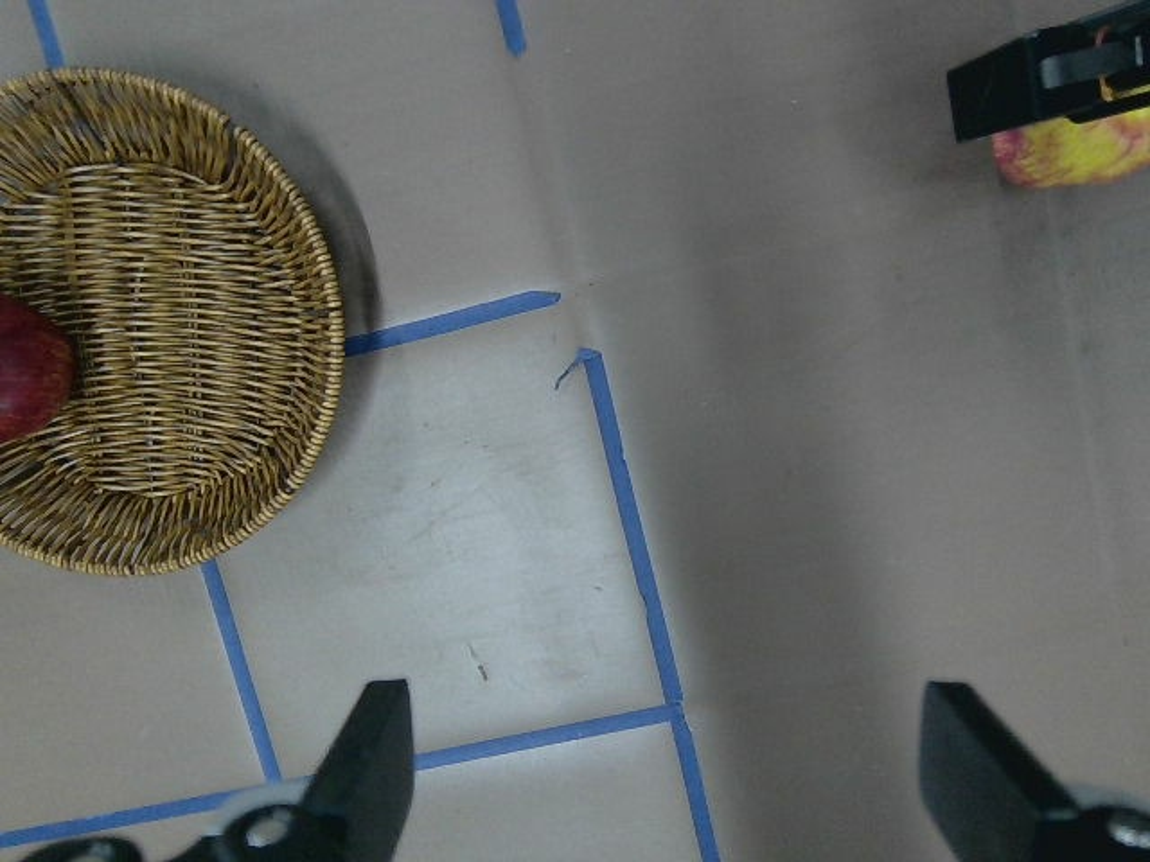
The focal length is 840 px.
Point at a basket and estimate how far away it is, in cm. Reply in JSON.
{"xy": [157, 232], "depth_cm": 42.8}
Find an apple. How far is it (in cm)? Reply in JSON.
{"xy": [38, 360], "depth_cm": 40.3}
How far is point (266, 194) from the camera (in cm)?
40.8
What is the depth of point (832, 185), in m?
0.41
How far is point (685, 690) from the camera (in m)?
0.46
